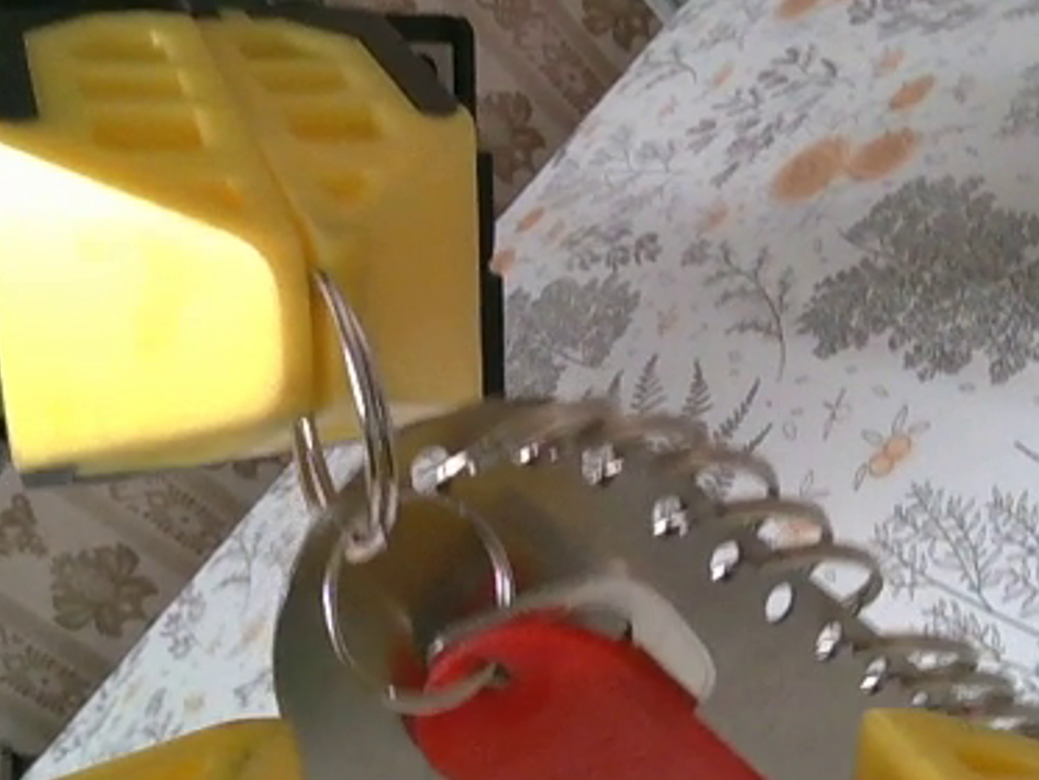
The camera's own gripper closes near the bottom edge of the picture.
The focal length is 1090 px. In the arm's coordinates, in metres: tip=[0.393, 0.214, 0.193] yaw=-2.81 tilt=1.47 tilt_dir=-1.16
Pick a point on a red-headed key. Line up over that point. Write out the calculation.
Red-headed key: at (600, 775)
Spot straight below the gripper: below the image
Gap right in the image ~ -0.005 m
Gap up in the image ~ 0.007 m
Image right, in the arm's axes = (cos(yaw), sin(yaw)) = (cos(-2.81), sin(-2.81)) = (-0.946, -0.326)
Image up, in the arm's axes = (-sin(yaw), cos(yaw)) = (0.326, -0.946)
Move = gap right * image right + gap up * image up = -0.005 * (-0.946, -0.326) + 0.007 * (0.326, -0.946) = (0.007, -0.005) m
Goal = tip + move = (0.393, 0.214) + (0.007, -0.005) = (0.400, 0.209) m
Length of the move = sqrt(0.007**2 + (-0.005)**2) = 0.009 m
Lined up before moving (within 0.02 m)? 0.009 < 0.02, so yes
